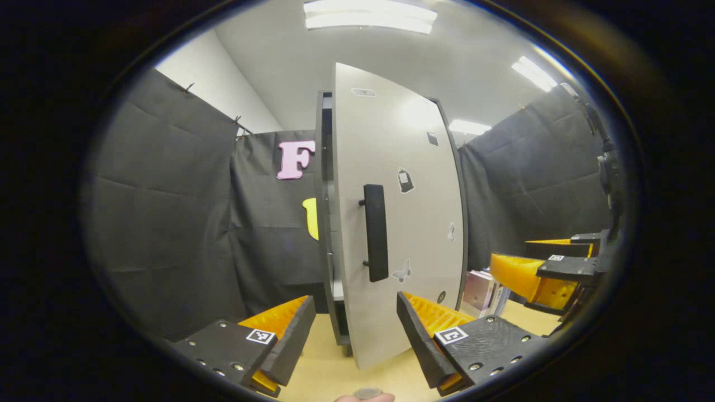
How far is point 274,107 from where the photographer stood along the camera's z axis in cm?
236.7

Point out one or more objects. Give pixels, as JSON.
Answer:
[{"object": "grey cabinet door", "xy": [413, 223]}, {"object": "clear bottle", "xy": [368, 393]}]
